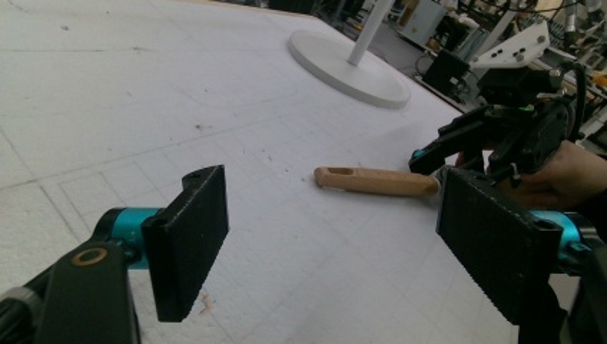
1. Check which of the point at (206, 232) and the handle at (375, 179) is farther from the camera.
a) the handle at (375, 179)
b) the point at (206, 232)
a) the handle at (375, 179)
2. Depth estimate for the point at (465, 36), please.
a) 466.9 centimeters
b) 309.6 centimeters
b) 309.6 centimeters
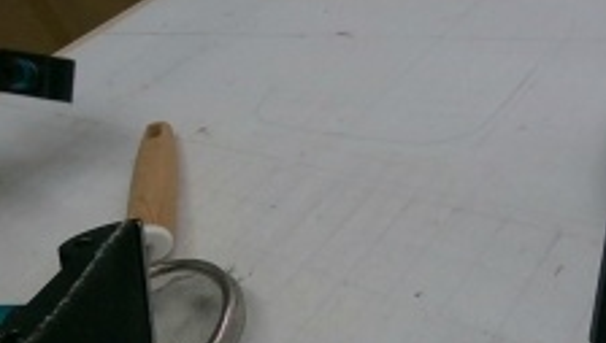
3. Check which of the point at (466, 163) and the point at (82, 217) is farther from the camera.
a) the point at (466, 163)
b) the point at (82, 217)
b) the point at (82, 217)
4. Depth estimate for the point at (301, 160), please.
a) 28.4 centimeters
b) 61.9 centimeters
a) 28.4 centimeters
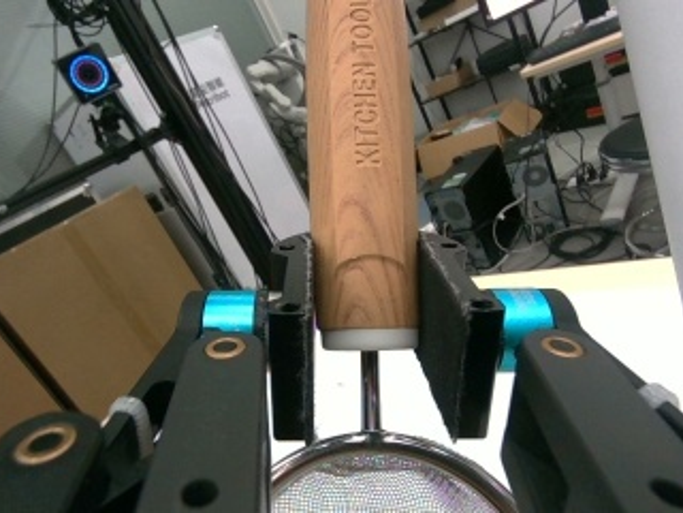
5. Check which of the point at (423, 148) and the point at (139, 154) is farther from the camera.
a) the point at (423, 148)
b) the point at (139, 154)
a) the point at (423, 148)
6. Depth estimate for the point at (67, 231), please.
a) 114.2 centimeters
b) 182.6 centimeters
b) 182.6 centimeters
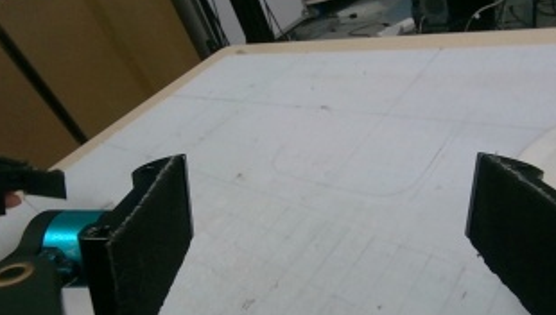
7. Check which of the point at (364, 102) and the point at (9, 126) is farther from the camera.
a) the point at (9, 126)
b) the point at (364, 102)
a) the point at (9, 126)
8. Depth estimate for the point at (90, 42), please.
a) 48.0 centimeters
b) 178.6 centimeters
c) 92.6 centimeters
b) 178.6 centimeters
